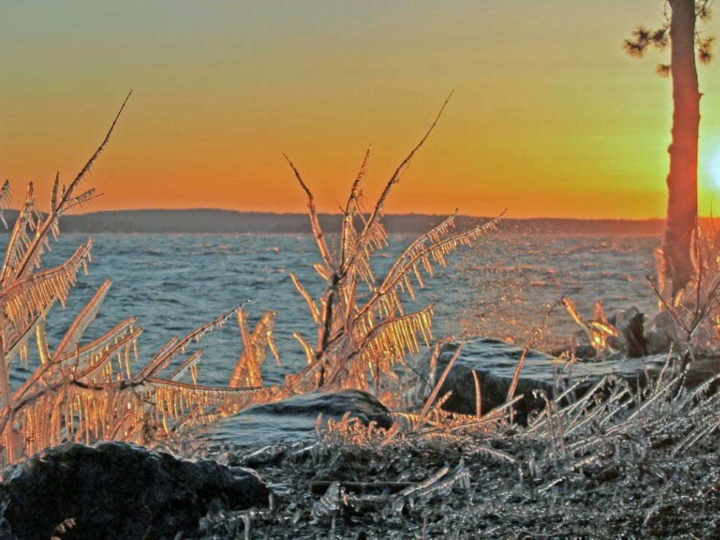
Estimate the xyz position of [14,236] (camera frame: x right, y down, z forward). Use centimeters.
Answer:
(-179, -17, 492)

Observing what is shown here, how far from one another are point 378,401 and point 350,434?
90cm

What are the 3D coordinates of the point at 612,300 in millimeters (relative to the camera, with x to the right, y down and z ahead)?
(10572, 1281, 39592)

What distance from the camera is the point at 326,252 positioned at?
21.6 ft

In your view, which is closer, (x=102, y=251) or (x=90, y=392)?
(x=90, y=392)

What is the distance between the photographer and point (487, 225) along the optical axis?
22.1 feet

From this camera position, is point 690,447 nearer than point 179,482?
No

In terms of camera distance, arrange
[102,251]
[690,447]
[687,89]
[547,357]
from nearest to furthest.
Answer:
1. [690,447]
2. [547,357]
3. [687,89]
4. [102,251]

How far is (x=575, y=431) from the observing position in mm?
4466

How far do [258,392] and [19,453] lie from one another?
1981mm

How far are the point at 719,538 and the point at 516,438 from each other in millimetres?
1169

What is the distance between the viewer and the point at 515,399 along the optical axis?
14.6 feet

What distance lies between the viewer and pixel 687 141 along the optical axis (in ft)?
48.6

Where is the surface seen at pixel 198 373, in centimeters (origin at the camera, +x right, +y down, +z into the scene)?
(-271, 174, 1591)

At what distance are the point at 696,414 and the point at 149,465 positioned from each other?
9.11ft

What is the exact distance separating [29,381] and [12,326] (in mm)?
335

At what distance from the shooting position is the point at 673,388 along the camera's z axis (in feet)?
19.2

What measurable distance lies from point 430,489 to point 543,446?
97 cm

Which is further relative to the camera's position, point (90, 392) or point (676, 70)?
point (676, 70)

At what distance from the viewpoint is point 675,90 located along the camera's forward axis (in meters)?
14.9

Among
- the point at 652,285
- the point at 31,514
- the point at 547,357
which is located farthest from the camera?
the point at 547,357

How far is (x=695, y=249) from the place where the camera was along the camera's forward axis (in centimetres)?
932

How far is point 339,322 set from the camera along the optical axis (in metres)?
6.71
